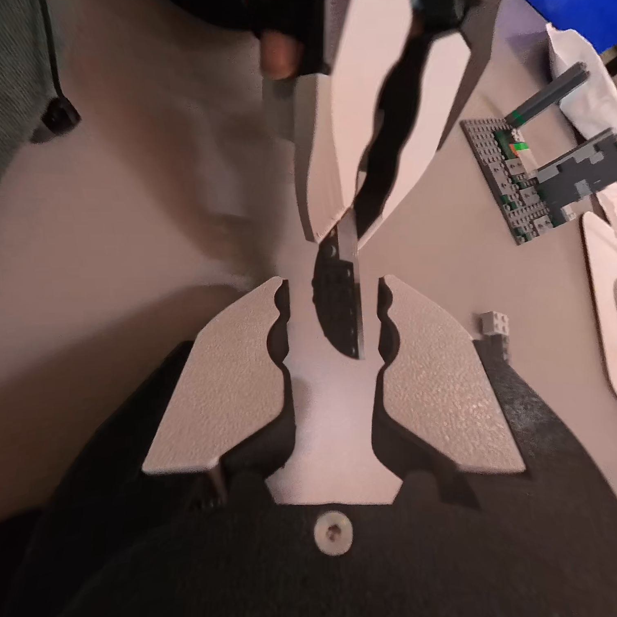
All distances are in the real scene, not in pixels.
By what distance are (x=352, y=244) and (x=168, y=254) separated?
0.084 meters

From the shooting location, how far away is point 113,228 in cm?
14.8

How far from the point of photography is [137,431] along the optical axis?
72 millimetres

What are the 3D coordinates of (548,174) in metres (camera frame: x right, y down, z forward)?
(0.246, -0.137, 0.314)

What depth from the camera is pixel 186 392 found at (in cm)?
8.0

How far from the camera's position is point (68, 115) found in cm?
14.1

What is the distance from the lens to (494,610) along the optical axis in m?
0.041

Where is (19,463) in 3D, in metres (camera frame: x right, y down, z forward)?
(-0.095, 0.051, 0.119)

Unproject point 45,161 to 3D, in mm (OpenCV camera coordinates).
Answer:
(-107, -61, 143)

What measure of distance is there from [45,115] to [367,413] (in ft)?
0.645

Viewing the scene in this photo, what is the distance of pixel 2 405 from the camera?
0.396 ft

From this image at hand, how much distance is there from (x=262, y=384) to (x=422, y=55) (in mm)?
126

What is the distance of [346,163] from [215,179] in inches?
3.50

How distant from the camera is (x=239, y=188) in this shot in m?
0.179

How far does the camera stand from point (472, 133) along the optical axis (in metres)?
0.293

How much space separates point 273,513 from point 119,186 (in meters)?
0.154

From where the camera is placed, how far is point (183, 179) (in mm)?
167

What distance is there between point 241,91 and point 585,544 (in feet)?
0.770
